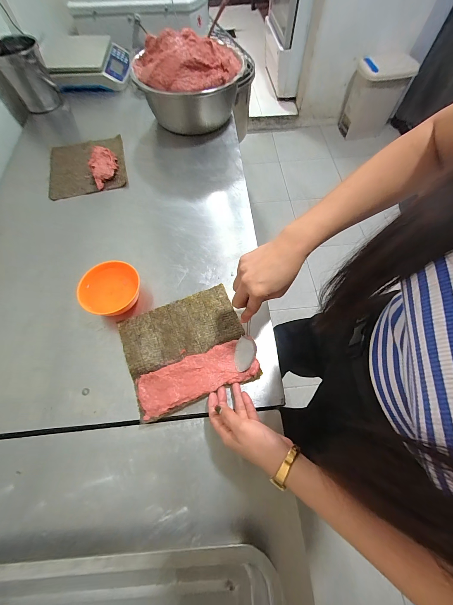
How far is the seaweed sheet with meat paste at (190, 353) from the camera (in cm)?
42.5
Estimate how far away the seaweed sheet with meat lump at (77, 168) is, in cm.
62.0
